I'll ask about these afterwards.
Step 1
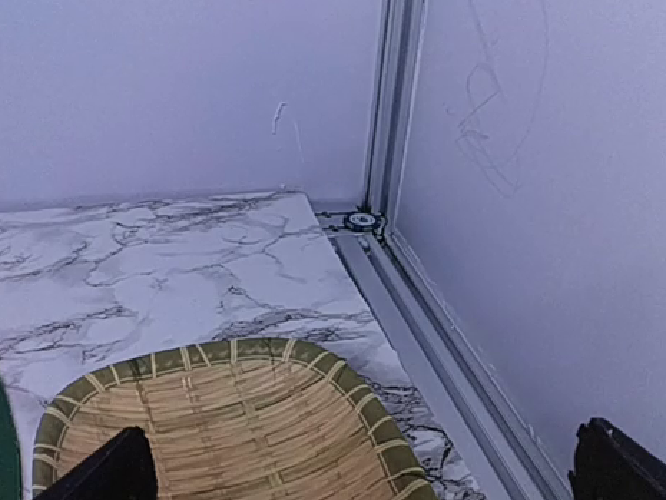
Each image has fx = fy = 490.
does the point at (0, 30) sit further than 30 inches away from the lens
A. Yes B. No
B
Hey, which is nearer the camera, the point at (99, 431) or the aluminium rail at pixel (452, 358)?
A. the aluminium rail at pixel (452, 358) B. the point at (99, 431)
B
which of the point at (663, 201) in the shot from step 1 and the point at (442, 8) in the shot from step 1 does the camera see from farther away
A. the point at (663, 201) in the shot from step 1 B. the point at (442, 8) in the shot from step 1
B
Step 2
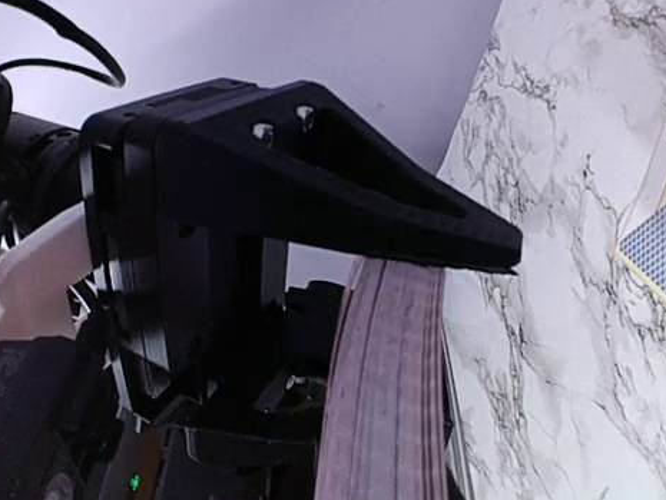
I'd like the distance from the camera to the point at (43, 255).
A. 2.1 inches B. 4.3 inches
B
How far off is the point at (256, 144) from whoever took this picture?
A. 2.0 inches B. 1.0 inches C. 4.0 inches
C
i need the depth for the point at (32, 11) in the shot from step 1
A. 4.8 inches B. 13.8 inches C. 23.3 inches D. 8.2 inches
B
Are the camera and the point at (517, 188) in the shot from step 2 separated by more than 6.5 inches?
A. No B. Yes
B
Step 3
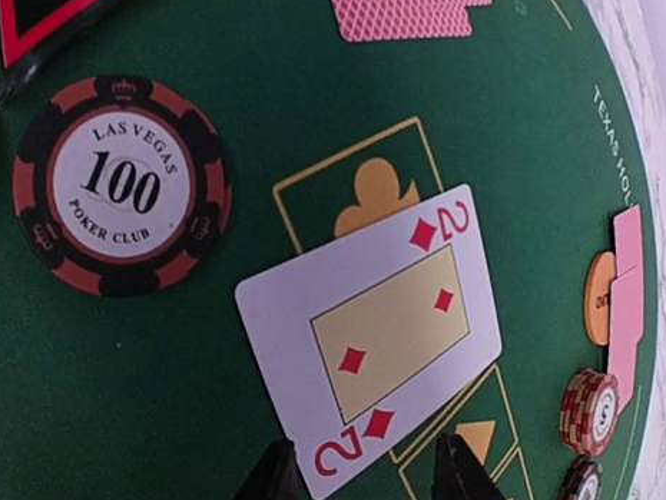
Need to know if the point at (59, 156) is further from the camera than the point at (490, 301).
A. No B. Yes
A
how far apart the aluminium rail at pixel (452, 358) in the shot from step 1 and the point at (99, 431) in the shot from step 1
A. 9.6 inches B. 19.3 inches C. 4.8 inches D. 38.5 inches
A
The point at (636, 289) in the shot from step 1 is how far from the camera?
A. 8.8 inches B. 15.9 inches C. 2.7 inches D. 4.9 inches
A
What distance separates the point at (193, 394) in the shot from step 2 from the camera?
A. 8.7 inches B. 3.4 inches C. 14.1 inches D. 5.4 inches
D
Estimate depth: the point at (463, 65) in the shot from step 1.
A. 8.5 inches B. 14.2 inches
B
